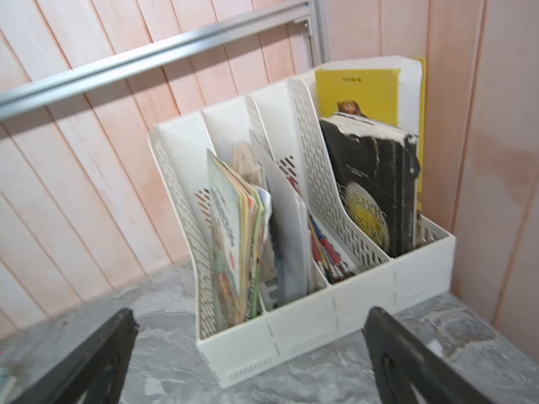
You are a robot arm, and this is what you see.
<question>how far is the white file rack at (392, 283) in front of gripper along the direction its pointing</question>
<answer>around 14.8 cm</answer>
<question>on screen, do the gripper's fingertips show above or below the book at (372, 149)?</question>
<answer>below</answer>
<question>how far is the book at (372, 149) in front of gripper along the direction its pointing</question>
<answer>around 19.8 cm</answer>
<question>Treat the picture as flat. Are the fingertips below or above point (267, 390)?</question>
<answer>above</answer>
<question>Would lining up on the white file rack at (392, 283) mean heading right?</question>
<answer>yes</answer>
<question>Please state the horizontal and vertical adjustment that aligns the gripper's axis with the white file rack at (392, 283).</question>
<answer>right 16.4 cm; down 13.8 cm</answer>
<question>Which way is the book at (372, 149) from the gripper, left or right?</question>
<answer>right</answer>
